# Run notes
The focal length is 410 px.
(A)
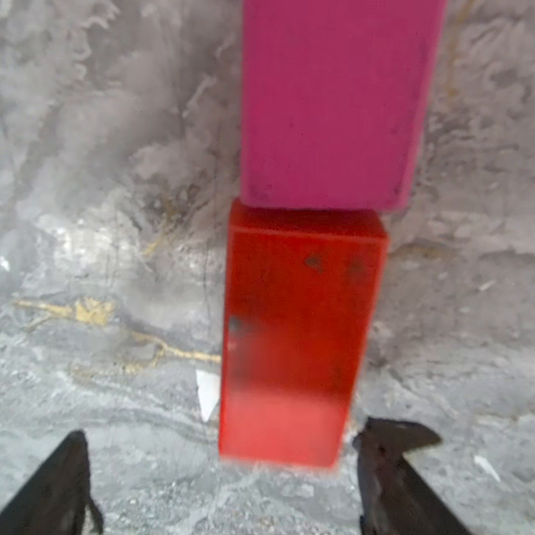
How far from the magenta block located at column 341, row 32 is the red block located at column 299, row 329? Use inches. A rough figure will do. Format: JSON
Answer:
{"value_in": 2}
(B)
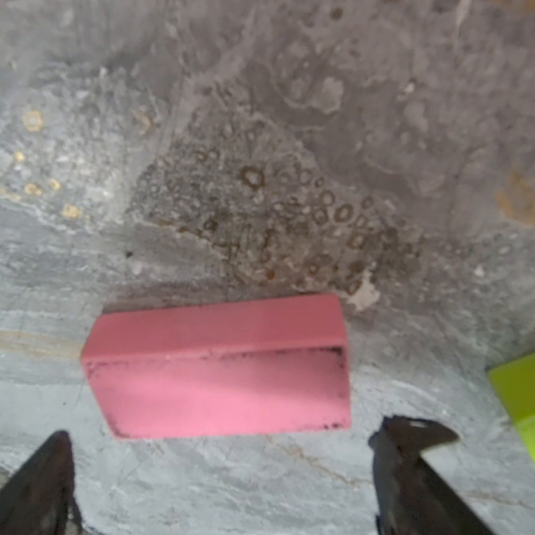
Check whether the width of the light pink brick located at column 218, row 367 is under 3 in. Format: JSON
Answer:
{"value": true}
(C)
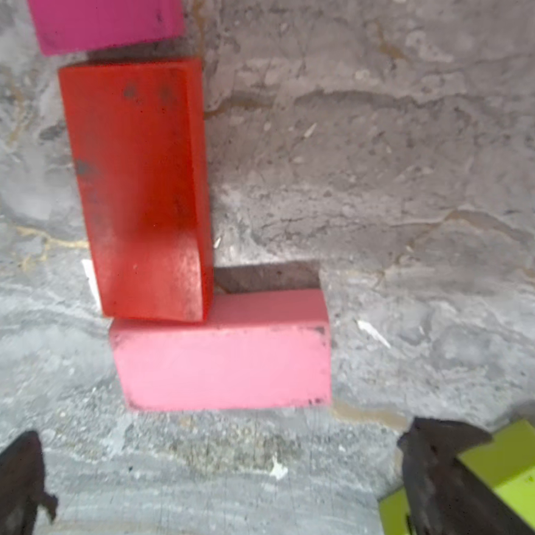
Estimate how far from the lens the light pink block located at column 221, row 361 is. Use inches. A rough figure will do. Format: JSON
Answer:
{"value_in": 4}
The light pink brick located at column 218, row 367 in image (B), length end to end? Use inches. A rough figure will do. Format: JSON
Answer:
{"value_in": 2}
